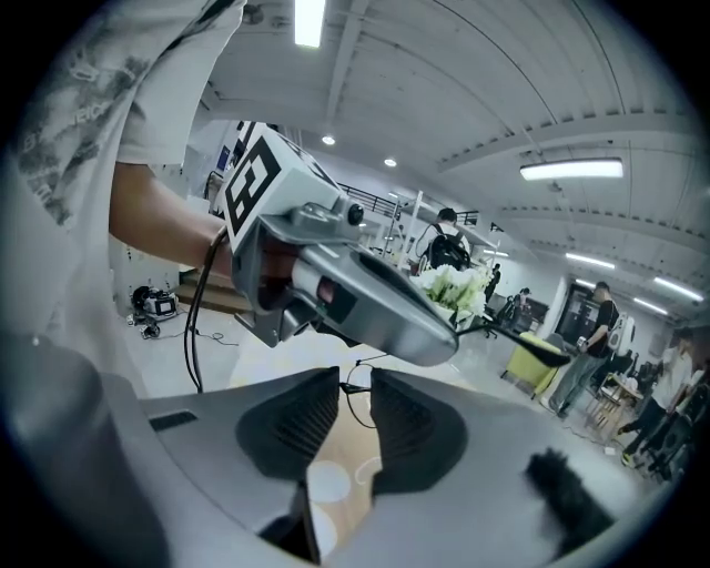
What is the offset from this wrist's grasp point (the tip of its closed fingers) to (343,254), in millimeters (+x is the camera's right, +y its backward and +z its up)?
(-6, -10, 73)

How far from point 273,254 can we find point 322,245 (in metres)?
0.036

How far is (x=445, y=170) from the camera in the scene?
218.2 cm

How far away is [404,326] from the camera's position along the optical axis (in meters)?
0.097

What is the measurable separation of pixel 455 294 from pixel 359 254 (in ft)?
0.980

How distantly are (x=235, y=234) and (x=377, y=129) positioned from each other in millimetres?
2846

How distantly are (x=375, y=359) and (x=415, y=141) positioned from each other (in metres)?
2.852

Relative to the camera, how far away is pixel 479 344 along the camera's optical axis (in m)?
2.764

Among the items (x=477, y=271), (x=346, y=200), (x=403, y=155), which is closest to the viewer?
(x=346, y=200)

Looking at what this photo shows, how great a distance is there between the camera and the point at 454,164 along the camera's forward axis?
1992 millimetres

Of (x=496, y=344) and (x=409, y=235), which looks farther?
(x=496, y=344)

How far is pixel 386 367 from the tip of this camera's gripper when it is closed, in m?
0.358

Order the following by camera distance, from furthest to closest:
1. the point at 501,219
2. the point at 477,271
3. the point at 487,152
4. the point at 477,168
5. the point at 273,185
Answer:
the point at 501,219 > the point at 477,168 > the point at 487,152 > the point at 477,271 > the point at 273,185

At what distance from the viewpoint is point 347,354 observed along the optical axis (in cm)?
42.9

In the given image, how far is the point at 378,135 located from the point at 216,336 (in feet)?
10.634

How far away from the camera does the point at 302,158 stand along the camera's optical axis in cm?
10.7

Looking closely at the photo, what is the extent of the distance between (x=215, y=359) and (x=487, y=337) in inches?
178.02

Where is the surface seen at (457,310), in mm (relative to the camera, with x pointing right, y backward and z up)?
(217, -343, -61)

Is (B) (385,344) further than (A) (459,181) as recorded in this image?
No

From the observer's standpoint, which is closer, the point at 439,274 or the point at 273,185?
the point at 273,185

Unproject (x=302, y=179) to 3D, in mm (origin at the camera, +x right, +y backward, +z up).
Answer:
(-39, -95, 68)

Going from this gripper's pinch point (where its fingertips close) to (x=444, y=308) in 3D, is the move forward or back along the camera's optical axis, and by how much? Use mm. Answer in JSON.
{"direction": "forward", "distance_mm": 243}

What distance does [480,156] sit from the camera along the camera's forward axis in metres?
1.533

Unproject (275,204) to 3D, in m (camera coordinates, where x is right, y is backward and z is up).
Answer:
(-0.056, -0.096, 0.052)

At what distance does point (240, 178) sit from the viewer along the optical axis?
0.104 meters

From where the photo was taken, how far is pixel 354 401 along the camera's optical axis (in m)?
0.284

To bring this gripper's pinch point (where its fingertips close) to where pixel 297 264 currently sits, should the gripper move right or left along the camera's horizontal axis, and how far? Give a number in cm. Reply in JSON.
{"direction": "left", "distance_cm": 3.6}
